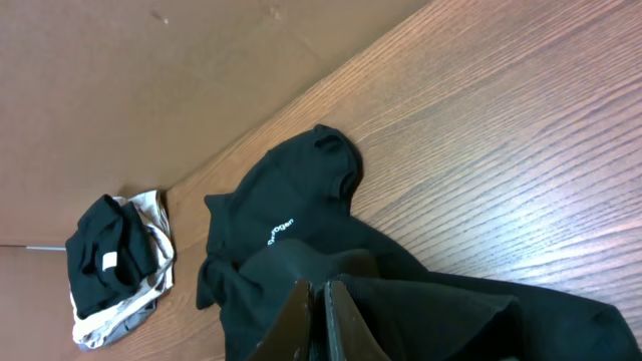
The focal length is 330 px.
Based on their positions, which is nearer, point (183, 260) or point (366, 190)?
point (366, 190)

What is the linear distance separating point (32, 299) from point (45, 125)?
1.969 feet

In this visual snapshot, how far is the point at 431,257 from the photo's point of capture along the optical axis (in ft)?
1.228

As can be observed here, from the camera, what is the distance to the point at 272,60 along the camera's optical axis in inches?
20.60

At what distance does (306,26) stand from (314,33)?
1.9 centimetres

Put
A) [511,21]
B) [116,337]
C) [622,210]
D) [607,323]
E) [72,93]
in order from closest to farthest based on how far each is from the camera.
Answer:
[607,323] < [622,210] < [511,21] < [72,93] < [116,337]

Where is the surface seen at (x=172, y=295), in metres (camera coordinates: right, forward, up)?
(-0.289, 0.640, -0.230)

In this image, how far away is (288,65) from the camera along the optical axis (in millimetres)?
540

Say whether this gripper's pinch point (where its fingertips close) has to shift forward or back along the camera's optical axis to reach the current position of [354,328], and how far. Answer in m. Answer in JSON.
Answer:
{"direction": "back", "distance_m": 0.030}

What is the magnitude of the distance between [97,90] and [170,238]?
0.340 meters

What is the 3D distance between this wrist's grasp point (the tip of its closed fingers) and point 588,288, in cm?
31.5

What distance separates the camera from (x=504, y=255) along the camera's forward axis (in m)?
0.333

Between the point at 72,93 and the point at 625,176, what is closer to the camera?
the point at 625,176

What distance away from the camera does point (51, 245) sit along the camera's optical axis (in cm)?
84.3

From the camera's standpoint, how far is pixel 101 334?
0.668 metres

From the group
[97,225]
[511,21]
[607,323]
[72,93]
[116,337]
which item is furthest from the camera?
[116,337]

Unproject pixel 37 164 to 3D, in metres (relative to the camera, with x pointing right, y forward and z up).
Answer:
(-0.503, 0.577, 0.025)

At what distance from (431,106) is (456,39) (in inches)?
3.94

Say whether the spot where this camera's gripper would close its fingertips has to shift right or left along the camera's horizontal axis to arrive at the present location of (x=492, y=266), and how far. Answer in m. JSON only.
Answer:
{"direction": "right", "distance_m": 0.181}

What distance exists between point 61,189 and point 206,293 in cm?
38.7

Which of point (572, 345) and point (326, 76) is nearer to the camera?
point (572, 345)

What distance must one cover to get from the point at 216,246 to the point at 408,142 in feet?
1.256

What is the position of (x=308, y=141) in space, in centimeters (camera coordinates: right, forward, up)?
(-1.6, 52.8, 6.0)

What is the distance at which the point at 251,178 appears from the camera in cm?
56.5

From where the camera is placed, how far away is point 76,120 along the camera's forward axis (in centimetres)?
51.7

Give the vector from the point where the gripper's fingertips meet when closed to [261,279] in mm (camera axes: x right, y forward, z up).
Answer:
(-78, 355, -104)

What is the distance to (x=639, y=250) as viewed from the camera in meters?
0.275
